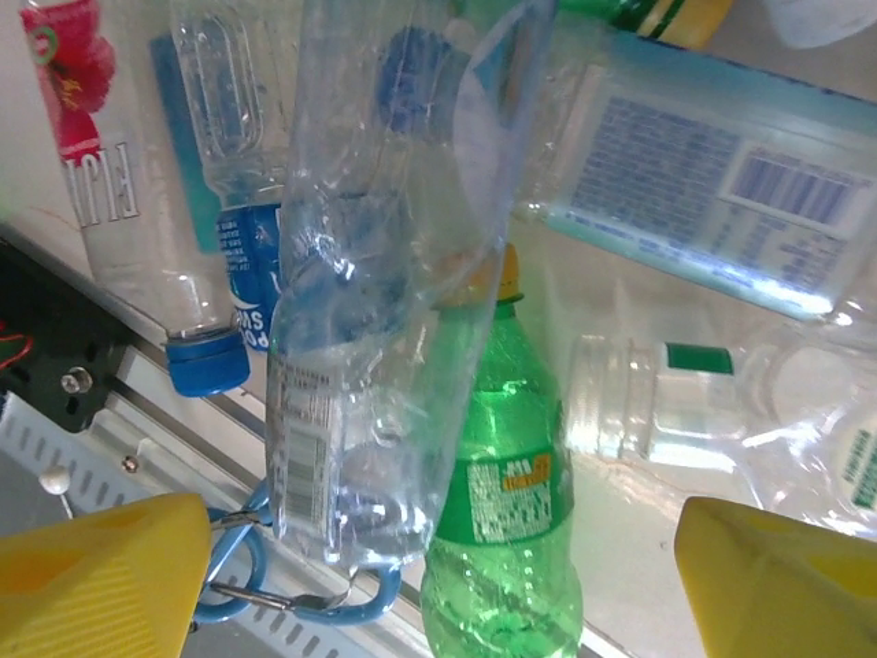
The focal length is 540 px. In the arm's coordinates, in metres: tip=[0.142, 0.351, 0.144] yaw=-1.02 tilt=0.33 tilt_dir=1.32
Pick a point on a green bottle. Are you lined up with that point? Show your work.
Green bottle: pixel (511, 528)
Spot straight below the gripper: (503, 376)
Gap right in the picture ≈ 0.006 m
Gap up in the picture ≈ -0.046 m
Picture right, in the arm's axes = (cos(yaw), sin(yaw)) = (cos(-1.02), sin(-1.02)) = (0.523, -0.852)
Picture up, in the arm's axes = (-sin(yaw), cos(yaw)) = (0.852, 0.523)
Move = gap right · picture right + gap up · picture up = 0.006 · (0.523, -0.852) + (-0.046) · (0.852, 0.523) = (-0.036, -0.029) m
Goal = tip + move = (0.142, 0.351) + (-0.036, -0.029) = (0.106, 0.322) m
Distance to move = √((-0.036)² + (-0.029)²) = 0.046 m
Lined up (within 0.02 m)? 0.046 ≥ 0.02, so no
